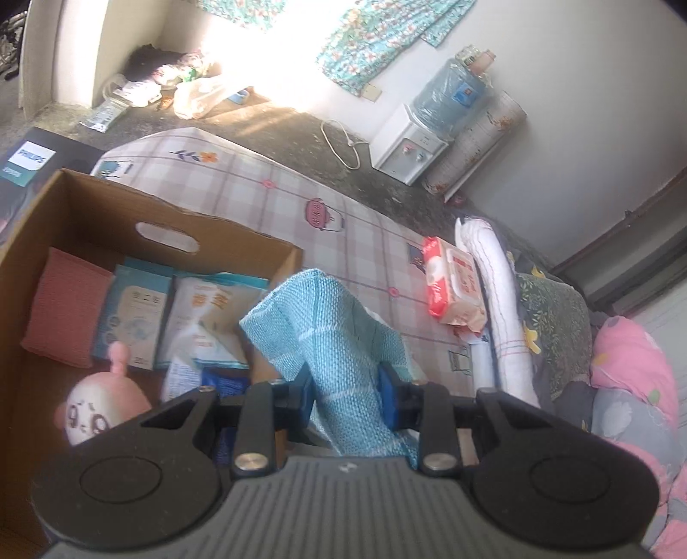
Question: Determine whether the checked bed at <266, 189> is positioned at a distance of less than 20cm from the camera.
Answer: no

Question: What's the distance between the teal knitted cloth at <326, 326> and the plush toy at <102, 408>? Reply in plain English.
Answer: 19.9cm or so.

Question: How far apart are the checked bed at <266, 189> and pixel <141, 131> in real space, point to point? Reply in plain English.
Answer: About 98.0cm.

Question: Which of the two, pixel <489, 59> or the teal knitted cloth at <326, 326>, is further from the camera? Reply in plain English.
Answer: Pixel <489, 59> is deeper.

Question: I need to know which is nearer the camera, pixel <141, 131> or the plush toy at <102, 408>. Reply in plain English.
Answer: The nearer one is the plush toy at <102, 408>.

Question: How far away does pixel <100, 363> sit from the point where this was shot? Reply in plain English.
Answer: Its depth is about 24.5cm.

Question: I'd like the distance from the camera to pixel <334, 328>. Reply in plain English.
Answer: 13.5cm.

